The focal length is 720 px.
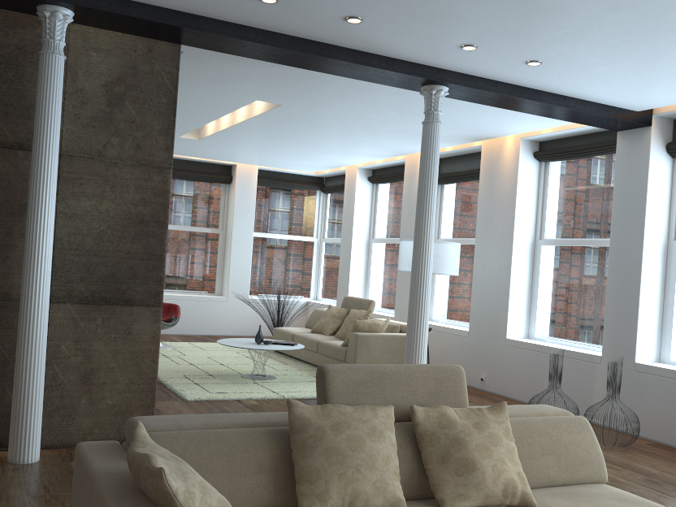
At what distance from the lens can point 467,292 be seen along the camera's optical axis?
379 inches

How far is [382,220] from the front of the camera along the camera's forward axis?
38.7 ft

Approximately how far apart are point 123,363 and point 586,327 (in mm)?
5004

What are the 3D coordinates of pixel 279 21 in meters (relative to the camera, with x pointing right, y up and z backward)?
(-0.39, 1.56, -4.85)

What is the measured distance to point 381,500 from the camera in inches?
115

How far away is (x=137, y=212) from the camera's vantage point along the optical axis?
200 inches

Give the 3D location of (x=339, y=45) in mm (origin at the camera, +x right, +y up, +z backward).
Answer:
(8, 1525, -5293)

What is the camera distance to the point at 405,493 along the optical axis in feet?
10.3

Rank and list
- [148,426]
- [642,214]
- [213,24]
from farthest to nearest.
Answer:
[642,214] → [213,24] → [148,426]

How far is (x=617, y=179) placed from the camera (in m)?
7.15

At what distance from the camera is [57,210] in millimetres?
4833

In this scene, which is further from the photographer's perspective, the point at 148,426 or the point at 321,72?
the point at 321,72

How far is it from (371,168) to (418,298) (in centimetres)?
628

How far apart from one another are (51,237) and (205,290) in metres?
8.13

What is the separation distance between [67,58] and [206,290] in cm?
808

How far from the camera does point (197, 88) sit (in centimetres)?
694

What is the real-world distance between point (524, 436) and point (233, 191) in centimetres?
964

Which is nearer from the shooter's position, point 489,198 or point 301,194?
point 489,198

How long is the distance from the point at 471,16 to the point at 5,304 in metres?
3.54

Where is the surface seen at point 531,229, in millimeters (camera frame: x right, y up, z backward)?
(2275, 281, -8550)

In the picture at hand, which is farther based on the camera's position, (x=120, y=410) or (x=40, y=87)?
(x=120, y=410)

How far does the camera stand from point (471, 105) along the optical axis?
22.7 feet

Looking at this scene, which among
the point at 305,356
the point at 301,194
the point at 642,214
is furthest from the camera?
the point at 301,194
